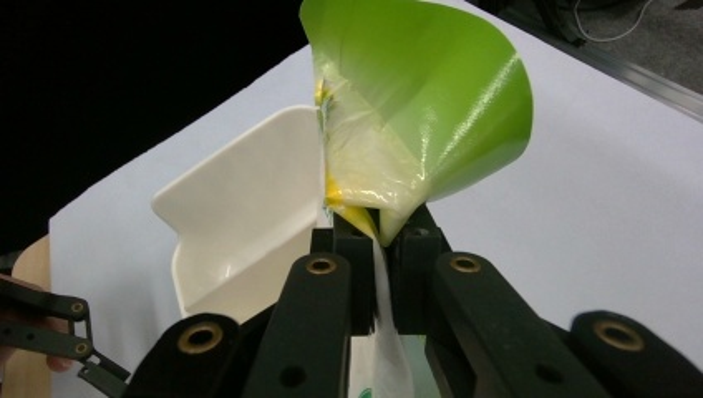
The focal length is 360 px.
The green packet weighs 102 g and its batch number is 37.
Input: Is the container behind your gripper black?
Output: No, the container behind the gripper is white.
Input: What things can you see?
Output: I can see a shiny green and yellow plastic packet, a white container, a white surface, black gripper jaws, part of another black linkage with a hand near it, and a pale cable.
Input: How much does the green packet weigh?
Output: The green packet weighs 102 g.
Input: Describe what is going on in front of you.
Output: My black gripper jaws are pinching a shiny plastic packet that is mostly green with some yellow. A white container sits behind it on a white surface. Another black linkage is partly visible at the lower left, with part of a hand near it.
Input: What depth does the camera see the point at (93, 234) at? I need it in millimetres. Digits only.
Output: 364
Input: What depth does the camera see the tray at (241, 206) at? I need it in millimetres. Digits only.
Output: 257
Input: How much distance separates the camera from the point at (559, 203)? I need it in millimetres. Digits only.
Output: 240
